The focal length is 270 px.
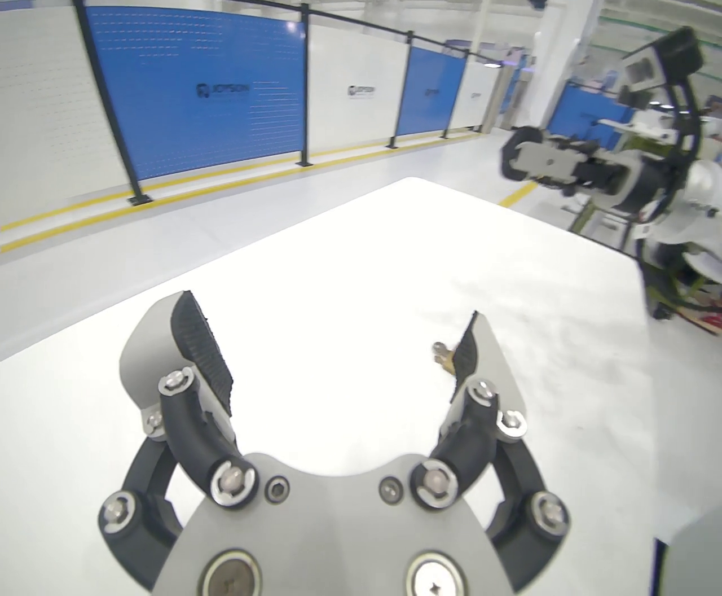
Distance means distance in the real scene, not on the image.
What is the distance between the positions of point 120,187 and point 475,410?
2303mm

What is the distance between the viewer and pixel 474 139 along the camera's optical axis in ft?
13.895

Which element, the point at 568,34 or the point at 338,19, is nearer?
the point at 338,19

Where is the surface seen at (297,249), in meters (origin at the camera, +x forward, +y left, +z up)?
(0.465, 0.076, 0.089)

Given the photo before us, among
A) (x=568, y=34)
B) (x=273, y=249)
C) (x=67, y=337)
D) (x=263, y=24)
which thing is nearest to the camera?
(x=67, y=337)

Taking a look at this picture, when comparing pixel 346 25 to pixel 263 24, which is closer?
pixel 263 24

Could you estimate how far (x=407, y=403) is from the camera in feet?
0.911

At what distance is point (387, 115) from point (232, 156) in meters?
1.921

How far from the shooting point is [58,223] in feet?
4.866

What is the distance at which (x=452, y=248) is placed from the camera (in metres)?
0.514

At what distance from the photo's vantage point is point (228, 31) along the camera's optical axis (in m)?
1.594

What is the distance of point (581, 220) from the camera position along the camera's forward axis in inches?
56.31

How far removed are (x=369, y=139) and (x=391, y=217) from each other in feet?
9.760

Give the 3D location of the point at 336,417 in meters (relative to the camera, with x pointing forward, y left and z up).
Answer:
(0.260, 0.005, -0.112)

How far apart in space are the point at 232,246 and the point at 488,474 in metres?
1.584

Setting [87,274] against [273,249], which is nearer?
[273,249]

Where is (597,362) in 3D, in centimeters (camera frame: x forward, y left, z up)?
(34.0, -34.1, -8.1)

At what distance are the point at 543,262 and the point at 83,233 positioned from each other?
214.8cm

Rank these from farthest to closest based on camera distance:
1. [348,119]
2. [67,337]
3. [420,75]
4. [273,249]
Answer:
[420,75]
[348,119]
[273,249]
[67,337]

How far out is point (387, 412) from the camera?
0.269m

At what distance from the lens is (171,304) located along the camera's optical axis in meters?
0.098

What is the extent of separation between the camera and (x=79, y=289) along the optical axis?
1.201 meters

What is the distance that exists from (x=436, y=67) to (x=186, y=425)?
436.3 centimetres
